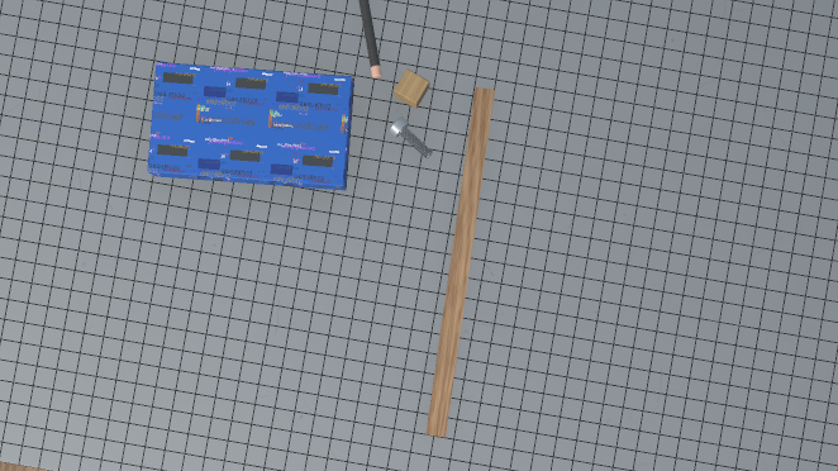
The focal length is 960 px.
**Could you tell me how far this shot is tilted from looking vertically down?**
5°

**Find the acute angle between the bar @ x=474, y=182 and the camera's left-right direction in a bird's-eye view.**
82°

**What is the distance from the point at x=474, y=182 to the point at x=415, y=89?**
0.08 m

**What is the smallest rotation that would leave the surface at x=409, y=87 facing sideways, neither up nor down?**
90°

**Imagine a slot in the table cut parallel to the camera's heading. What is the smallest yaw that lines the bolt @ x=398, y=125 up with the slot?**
46°

